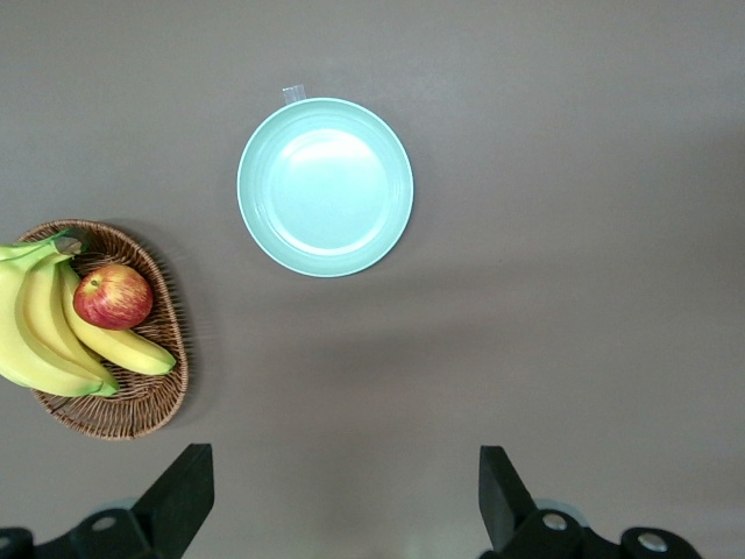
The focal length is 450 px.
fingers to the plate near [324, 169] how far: About 0.404 meters.
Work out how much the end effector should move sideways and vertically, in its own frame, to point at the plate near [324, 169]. 0.050 meters left; 0.162 meters up.
